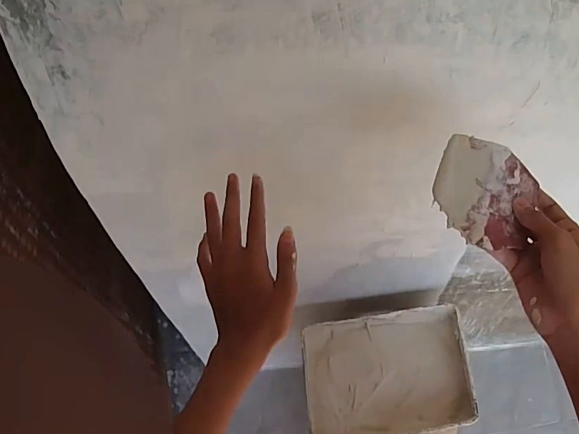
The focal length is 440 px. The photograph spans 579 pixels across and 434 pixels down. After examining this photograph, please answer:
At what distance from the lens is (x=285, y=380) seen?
1314mm

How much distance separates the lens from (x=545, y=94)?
50.3 centimetres

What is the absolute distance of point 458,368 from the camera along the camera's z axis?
0.864m

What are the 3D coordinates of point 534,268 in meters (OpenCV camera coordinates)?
(0.201, 0.038, 0.317)

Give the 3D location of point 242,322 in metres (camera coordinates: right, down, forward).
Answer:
(-0.045, 0.096, 0.396)

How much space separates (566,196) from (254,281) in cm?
62.3

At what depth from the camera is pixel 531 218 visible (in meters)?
0.313

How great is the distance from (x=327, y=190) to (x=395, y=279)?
1.187ft

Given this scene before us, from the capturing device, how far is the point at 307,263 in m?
0.854

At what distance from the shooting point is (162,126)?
0.568 m

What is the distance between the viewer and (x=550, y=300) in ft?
0.914

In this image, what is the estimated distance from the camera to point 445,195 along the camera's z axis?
32.2cm

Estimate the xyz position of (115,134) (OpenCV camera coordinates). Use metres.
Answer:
(-0.246, -0.122, 0.573)

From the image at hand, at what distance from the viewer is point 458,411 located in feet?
2.663
